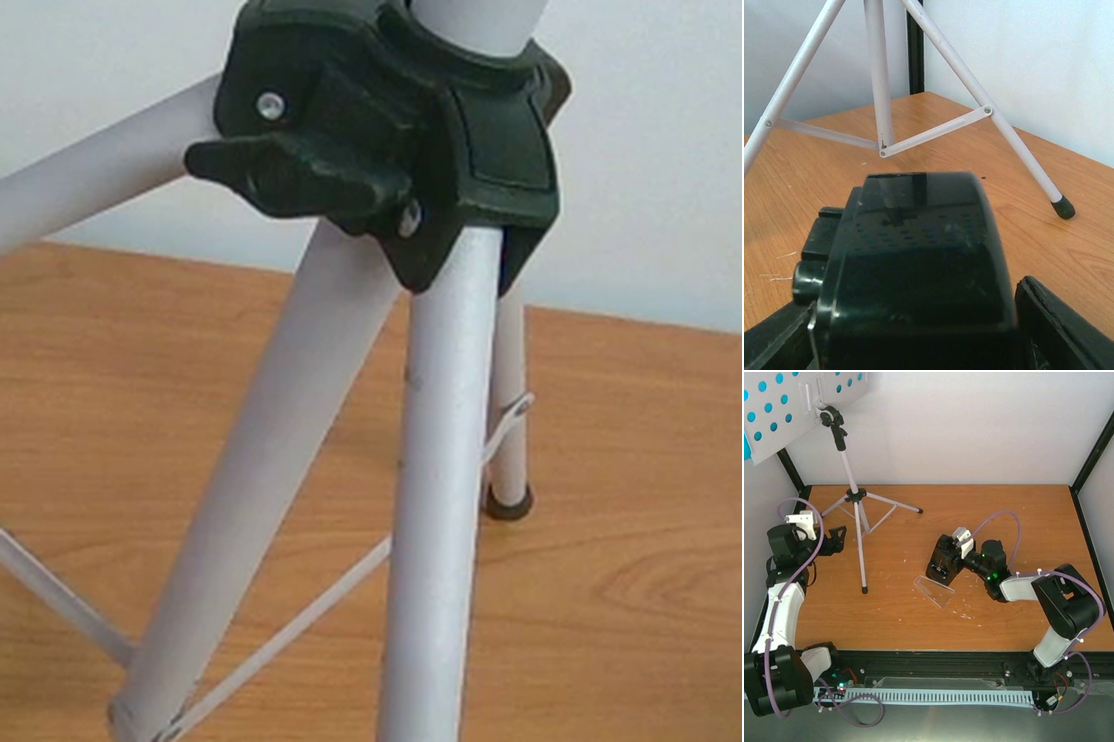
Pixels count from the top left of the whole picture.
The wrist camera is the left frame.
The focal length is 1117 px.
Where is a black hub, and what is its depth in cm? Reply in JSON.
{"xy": [413, 138], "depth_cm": 16.2}
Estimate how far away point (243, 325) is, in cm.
52.5
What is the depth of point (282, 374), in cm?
21.4
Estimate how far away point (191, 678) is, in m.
0.293
